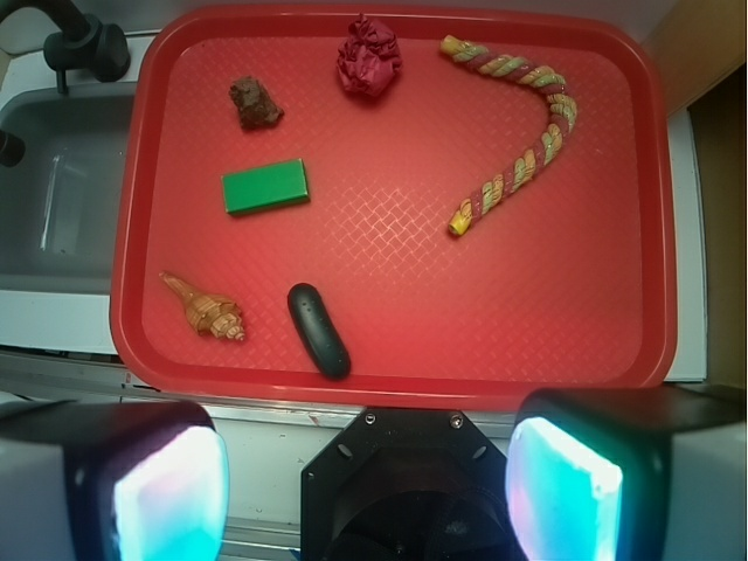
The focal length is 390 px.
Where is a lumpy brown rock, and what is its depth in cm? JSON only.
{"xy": [255, 102], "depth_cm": 27.0}
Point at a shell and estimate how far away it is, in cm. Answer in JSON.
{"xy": [206, 307], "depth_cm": 25.8}
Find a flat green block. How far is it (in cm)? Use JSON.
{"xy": [267, 187], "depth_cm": 27.8}
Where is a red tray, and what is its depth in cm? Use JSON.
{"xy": [608, 233], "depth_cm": 28.6}
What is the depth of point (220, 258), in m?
0.291
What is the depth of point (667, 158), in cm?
27.9
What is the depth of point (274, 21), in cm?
30.1
